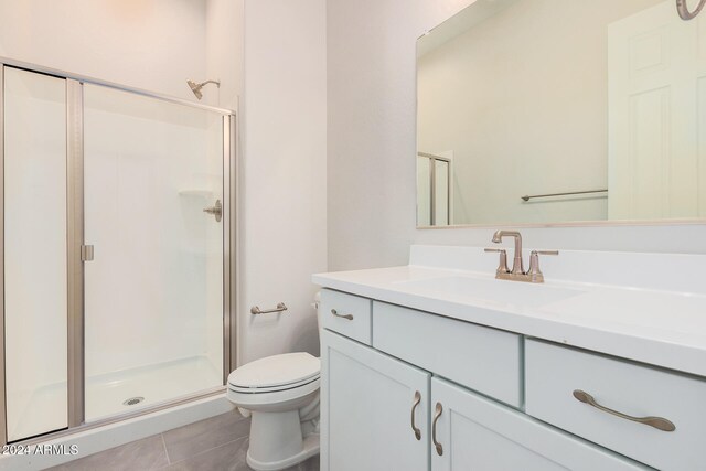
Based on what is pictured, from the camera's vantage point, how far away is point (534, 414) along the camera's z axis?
22.2 inches

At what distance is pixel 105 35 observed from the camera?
2133 millimetres

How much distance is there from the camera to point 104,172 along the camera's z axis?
2.02 metres

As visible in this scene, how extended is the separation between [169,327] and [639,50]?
8.76 feet

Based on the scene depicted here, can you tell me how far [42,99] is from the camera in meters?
1.77

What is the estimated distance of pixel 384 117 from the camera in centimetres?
165

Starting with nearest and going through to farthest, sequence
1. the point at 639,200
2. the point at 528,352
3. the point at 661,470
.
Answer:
the point at 661,470 → the point at 528,352 → the point at 639,200

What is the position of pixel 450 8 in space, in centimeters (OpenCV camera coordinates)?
(41, -94, 135)

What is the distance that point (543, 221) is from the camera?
1073mm

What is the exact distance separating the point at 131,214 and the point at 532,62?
234 cm

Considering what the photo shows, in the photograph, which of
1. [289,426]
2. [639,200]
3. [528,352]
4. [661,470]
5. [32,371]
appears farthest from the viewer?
[32,371]

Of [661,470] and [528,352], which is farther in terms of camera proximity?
[528,352]

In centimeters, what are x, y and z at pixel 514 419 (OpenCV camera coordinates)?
(29, 33, 59)

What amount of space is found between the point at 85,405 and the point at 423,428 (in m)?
1.71

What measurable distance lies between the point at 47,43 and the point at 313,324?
7.68ft

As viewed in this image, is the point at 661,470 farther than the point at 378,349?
No

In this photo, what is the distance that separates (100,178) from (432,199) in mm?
2012

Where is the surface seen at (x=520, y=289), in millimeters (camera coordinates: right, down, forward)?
(501, 162, 972)

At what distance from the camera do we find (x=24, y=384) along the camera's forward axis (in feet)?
5.65

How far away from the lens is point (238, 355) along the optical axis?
1.85 metres

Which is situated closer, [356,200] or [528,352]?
[528,352]

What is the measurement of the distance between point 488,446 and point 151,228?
2.29 m

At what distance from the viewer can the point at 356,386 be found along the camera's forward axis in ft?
3.17
